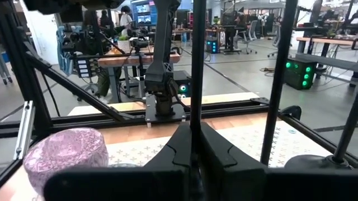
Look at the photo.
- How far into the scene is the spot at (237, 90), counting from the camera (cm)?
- 311 cm
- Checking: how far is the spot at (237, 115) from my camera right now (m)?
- 0.60 m
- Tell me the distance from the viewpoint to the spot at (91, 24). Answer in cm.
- 172 cm
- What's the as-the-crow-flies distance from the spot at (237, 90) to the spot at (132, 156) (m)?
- 2.91 m
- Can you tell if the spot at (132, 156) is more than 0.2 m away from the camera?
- yes
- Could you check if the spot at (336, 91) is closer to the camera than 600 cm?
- yes
